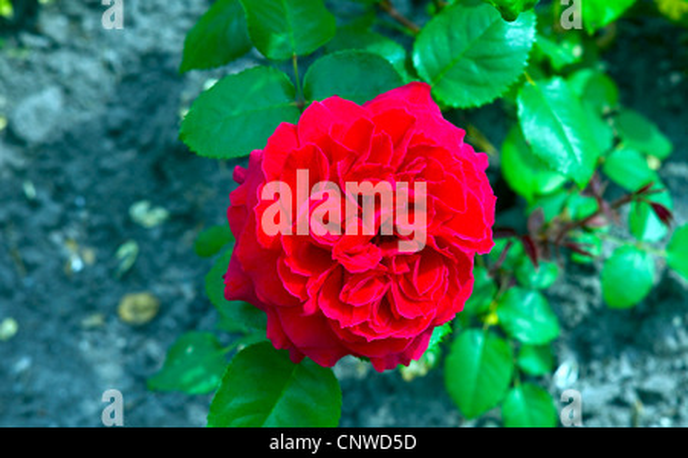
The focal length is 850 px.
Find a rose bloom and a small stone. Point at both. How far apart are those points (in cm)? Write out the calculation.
Rose bloom: pixel (350, 266), depth ~ 27.0 cm
Small stone: pixel (138, 309), depth ~ 51.5 cm
Difference in the image plane ~ 13.2 cm
Depth difference = 51.5 - 27.0 = 24.5 cm
Distance = sqrt(difference in the image plane**2 + depth difference**2) = sqrt(13.2**2 + 24.5**2) = 27.8 cm
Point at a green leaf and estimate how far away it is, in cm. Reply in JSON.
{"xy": [275, 393], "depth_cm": 32.1}
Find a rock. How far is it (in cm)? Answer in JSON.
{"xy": [38, 115], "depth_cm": 53.8}
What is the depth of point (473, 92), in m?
0.34
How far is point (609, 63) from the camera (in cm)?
52.0
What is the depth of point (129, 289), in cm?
51.8
